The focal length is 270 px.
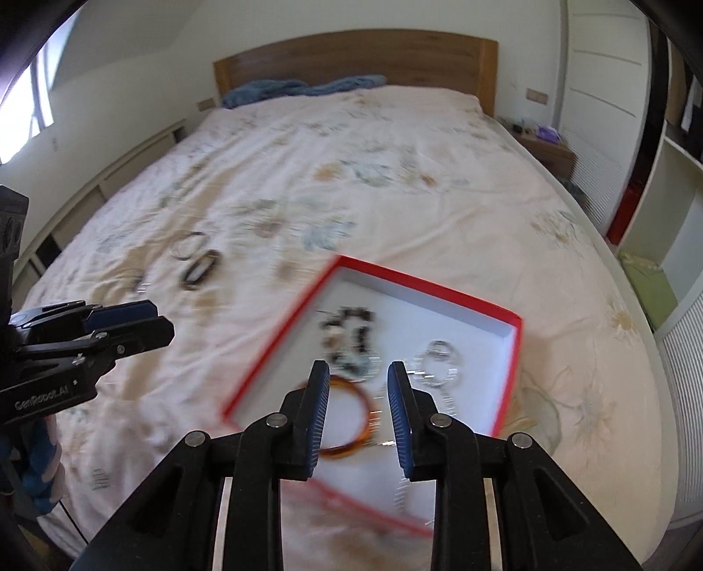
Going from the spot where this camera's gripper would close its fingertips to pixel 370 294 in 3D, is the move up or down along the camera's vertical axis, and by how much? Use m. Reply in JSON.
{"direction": "up", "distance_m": 0.043}

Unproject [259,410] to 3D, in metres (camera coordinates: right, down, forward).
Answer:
(-0.091, 0.103, 0.224)

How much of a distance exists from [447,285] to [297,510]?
27.1 centimetres

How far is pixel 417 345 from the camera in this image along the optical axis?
25.9 centimetres

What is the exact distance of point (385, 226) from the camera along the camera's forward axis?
0.367 metres

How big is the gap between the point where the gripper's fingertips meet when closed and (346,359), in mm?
128

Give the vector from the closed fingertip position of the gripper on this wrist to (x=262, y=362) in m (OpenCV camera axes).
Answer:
(-0.086, 0.020, 0.099)

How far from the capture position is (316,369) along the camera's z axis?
0.111 m

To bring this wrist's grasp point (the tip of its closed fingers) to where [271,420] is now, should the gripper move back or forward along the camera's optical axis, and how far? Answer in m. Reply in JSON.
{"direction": "back", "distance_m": 0.053}

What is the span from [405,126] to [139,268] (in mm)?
871

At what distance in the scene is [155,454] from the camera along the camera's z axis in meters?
0.191

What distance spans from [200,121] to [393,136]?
191.7 cm

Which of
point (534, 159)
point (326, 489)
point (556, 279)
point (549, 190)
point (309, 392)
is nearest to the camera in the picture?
point (309, 392)

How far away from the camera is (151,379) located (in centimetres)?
25.3

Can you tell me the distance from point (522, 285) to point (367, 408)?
225 millimetres

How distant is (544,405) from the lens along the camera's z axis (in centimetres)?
19.4

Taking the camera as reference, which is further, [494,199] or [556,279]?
[494,199]

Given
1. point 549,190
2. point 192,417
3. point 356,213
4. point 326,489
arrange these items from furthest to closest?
point 549,190, point 356,213, point 192,417, point 326,489

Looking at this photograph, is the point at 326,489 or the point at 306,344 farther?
the point at 306,344

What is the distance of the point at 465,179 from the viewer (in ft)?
1.550

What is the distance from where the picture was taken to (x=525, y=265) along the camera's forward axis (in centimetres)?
29.7

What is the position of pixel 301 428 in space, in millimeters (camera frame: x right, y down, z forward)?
(-17, 40, 76)

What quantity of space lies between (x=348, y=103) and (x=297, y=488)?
4.241ft

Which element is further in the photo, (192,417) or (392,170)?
(392,170)

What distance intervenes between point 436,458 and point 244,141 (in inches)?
41.57

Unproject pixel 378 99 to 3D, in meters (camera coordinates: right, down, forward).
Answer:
(0.093, -0.922, 0.998)

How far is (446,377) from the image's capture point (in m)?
0.236
